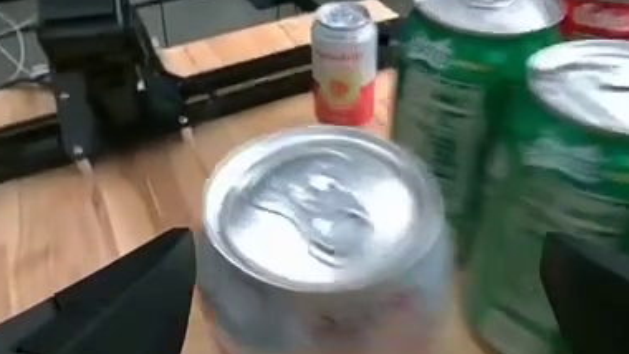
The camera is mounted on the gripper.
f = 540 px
Query: Which direction should the green Sprite can located at (x=621, y=114) be pushed, toward the camera or away from the camera, so it ends up the same distance from the lens as the silver-and-red can located at (x=345, y=37)?
Result: away from the camera
Query: To drag a selection box from the center of the silver-and-red can located at (x=345, y=37) to the center of the green Sprite can located at (x=621, y=114) in top-origin pixel coordinates, would the y displacement be positive or negative?
Result: positive
Query: With +z pointing forward from the camera, does the silver-and-red can located at (x=345, y=37) have the greater z coordinate compared with the green Sprite can located at (x=621, y=114)?
Result: yes
Query: Reading the objects left to right like words in a sentence, does the silver-and-red can located at (x=345, y=37) come after or before the green Sprite can located at (x=621, y=114)?
Result: before
Query: Reading the image from its right edge, does the green Sprite can located at (x=621, y=114) come later than the silver-and-red can located at (x=345, y=37)?
Result: no
